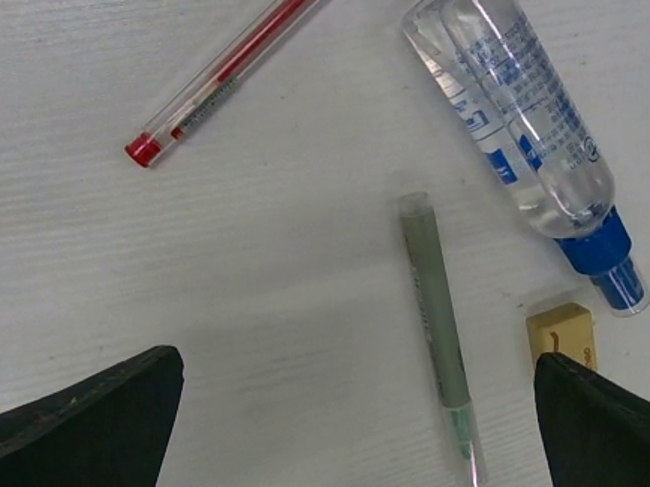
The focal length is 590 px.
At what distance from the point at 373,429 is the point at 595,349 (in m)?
0.091

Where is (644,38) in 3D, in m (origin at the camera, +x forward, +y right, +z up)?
(0.204, 0.113, 0.073)

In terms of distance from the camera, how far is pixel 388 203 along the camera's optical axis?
19.9 centimetres

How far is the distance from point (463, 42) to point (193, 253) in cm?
10.6

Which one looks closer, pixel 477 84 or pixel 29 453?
pixel 29 453

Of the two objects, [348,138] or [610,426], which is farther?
[348,138]

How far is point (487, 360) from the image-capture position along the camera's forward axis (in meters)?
0.219

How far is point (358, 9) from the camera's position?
184mm

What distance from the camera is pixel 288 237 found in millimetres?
194

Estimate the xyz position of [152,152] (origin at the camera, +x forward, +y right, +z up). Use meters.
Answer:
(0.177, -0.050, 0.026)

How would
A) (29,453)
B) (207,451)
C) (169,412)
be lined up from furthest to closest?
1. (207,451)
2. (169,412)
3. (29,453)

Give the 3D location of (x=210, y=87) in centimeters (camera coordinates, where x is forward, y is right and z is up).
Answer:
(18.0, -3.3, 4.6)

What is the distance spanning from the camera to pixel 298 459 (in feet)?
0.698

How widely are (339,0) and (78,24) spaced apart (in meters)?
0.074

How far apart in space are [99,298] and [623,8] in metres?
0.200

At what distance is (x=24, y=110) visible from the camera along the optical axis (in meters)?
0.173

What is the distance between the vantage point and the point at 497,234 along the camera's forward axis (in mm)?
209

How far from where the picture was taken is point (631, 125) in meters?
0.210

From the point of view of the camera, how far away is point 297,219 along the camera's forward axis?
0.636 ft

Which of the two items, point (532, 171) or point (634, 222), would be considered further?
point (634, 222)

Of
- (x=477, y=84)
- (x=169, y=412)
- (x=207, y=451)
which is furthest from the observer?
(x=207, y=451)

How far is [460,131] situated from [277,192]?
6.5cm

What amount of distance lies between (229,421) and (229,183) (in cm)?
8.3
